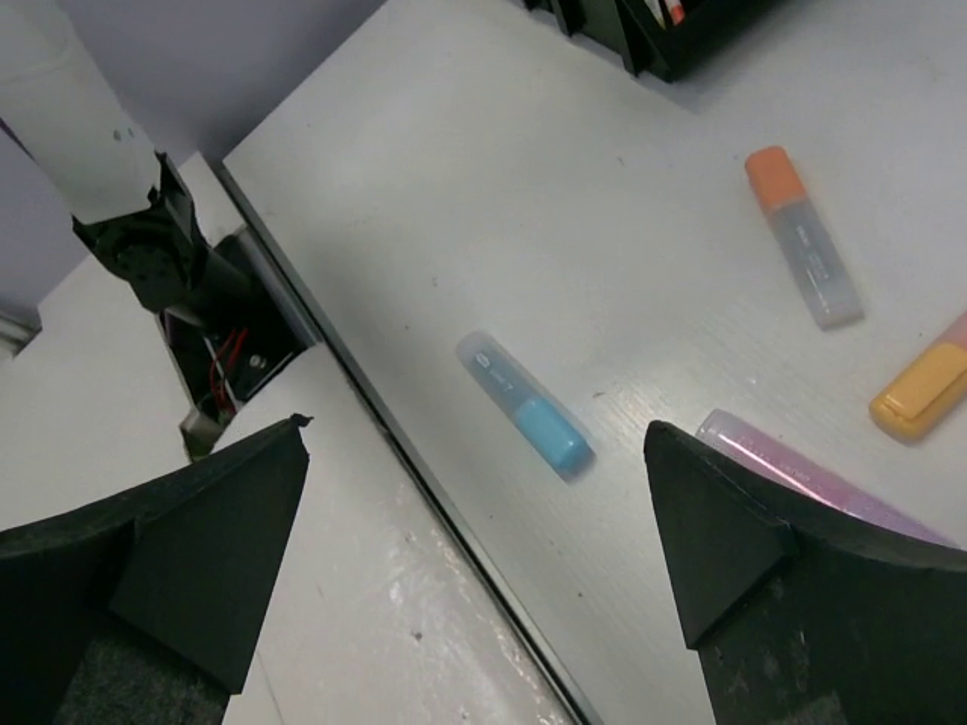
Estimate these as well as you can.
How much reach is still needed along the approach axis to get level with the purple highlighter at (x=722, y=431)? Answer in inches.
3.2 inches

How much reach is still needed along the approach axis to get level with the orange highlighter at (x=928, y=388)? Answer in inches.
3.1 inches

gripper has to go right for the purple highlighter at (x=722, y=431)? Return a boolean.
true

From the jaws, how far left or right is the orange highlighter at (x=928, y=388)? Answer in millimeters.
right by 198 millimeters

